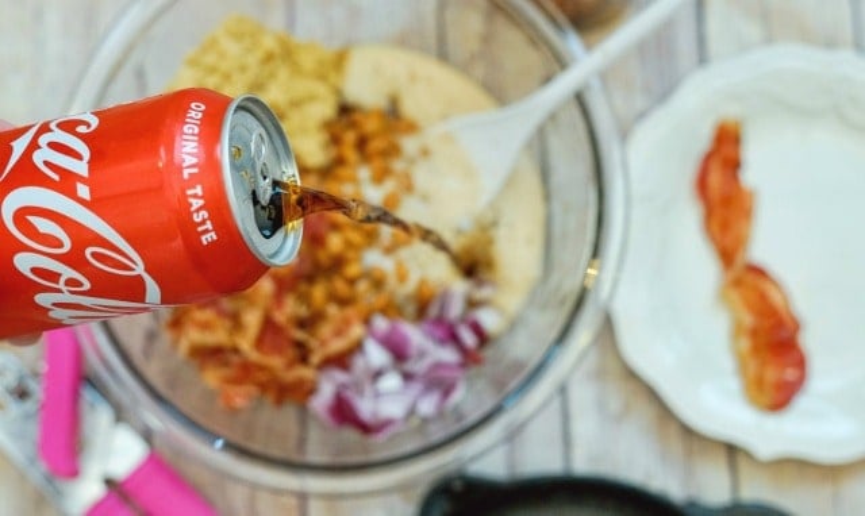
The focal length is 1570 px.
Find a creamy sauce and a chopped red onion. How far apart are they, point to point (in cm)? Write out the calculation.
Creamy sauce: at (450, 169), depth ≈ 78.8 cm
Chopped red onion: at (407, 366), depth ≈ 78.0 cm
Gap in the image plane ≈ 10.1 cm
Depth gap = 78.8 − 78.0 = 0.8 cm
Distance = √(gap in the image plane² + depth gap²) = √(10.1² + 0.8²) = 10.1 cm
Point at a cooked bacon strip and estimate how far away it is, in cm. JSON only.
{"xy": [748, 280], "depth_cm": 80.1}
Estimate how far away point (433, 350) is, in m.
0.779
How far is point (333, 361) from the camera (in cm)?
77.5
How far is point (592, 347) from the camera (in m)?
0.796
